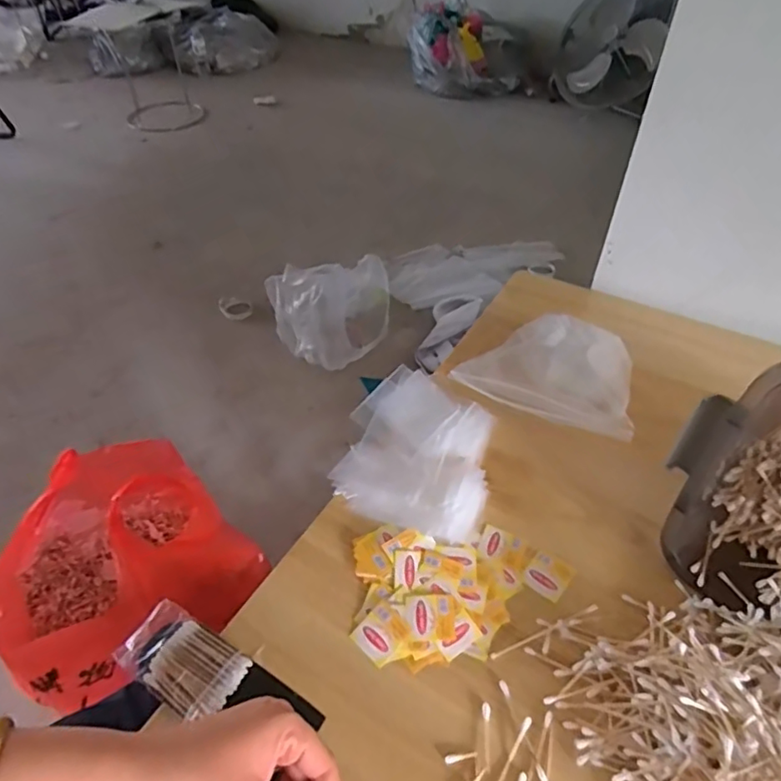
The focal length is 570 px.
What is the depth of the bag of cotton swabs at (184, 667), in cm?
49.2
